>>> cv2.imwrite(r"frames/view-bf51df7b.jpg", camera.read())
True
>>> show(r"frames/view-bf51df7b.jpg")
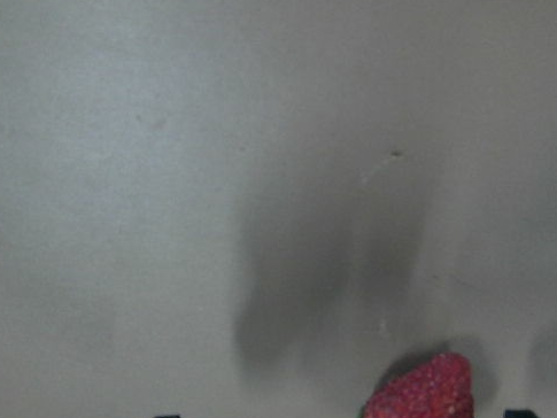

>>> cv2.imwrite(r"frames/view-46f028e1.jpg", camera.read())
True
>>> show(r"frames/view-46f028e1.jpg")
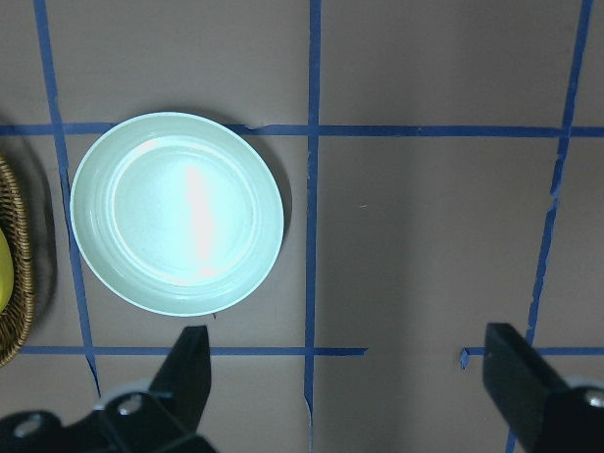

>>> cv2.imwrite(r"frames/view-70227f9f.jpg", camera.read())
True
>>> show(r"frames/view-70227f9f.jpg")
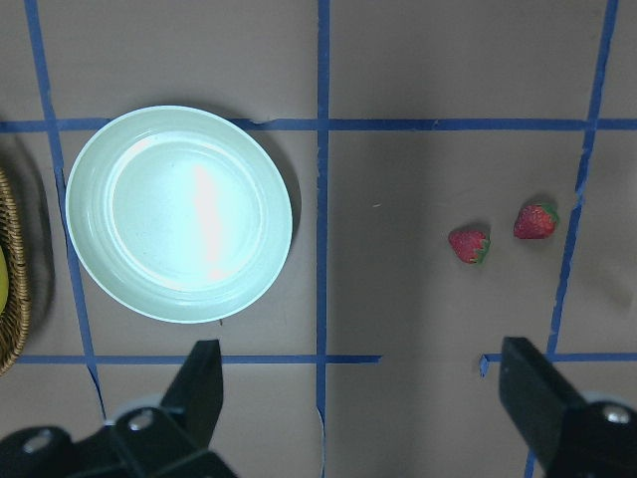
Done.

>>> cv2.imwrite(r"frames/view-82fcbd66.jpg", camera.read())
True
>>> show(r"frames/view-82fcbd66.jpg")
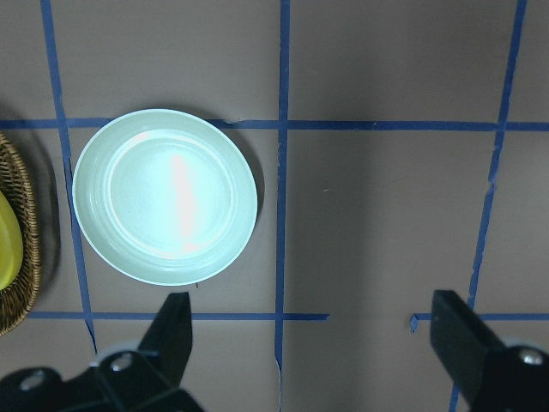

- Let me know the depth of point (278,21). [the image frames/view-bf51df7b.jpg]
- about 12.0 cm
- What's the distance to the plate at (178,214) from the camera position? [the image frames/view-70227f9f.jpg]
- about 42.9 cm
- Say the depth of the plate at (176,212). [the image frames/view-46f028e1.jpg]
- about 45.0 cm
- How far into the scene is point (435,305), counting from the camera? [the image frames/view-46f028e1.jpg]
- about 48.3 cm
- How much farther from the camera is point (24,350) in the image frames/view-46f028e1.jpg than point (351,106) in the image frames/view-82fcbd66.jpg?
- 7.2 cm
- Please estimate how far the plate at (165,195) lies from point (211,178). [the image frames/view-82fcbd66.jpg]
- about 5.5 cm
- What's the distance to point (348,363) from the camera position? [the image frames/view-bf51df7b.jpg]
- about 15.6 cm
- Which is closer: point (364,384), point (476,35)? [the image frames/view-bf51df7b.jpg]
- point (476,35)
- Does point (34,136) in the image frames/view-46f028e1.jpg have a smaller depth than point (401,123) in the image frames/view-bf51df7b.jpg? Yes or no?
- no
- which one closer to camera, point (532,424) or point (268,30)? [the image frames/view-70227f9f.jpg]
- point (532,424)
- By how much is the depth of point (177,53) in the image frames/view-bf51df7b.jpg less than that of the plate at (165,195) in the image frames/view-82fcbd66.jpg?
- 32.6 cm
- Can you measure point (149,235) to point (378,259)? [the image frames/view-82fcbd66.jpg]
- about 27.2 cm
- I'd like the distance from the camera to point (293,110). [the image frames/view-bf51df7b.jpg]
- about 12.8 cm
